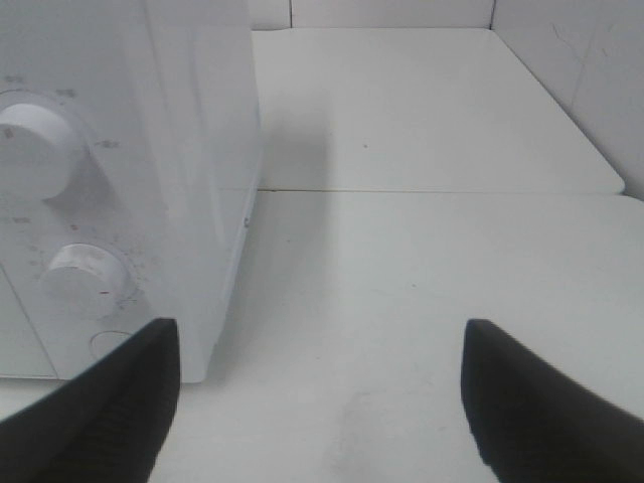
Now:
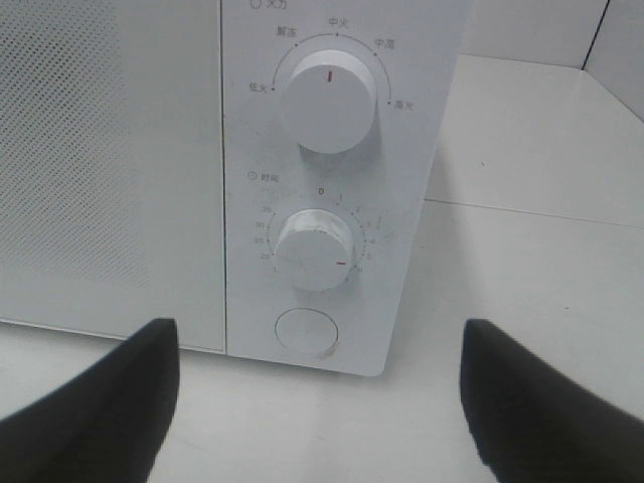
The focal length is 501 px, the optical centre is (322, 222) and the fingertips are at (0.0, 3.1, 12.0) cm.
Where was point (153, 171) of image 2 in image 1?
out of view
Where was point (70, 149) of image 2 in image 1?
out of view
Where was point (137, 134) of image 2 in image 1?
out of view
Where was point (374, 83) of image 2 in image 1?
[71, 128]
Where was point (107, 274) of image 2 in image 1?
out of view
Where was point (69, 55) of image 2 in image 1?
out of view
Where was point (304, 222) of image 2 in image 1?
[59, 260]
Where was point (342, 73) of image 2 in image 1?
[18, 130]
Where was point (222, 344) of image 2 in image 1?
[51, 370]
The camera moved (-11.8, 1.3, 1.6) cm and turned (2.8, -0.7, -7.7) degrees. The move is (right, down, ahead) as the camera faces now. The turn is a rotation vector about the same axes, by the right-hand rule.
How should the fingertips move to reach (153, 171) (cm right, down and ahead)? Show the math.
Match in image 1: out of view, so can't triangulate
Depth ≈ 24.0 cm
Right of the camera = (x − centre x) × depth / focal length = (153 − 322) × 24.0 / 501 = -8.1 cm
Down from the camera = (y − centre y) × depth / focal length = (171 − 222) × 24.0 / 501 = -2.4 cm
From the fingertips = (right, down, depth) − fingertips = (-8.1, -2.4, 24.0) − (0.0, 3.1, 12.0) = (-8.1, -5.5, 12.0) cm
Would the fingertips close on that exact spot? no
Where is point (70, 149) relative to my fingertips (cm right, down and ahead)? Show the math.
Match in image 1: out of view, so can't triangulate
Depth ≈ 24.0 cm
Right of the camera ≈ -11.9 cm
Down from the camera ≈ -3.5 cm
From the fingertips = (right, down, depth) − fingertips = (-11.9, -3.5, 24.0) − (0.0, 3.1, 12.0) = (-11.9, -6.6, 12.0) cm
Would the fingertips close on that exact spot? no
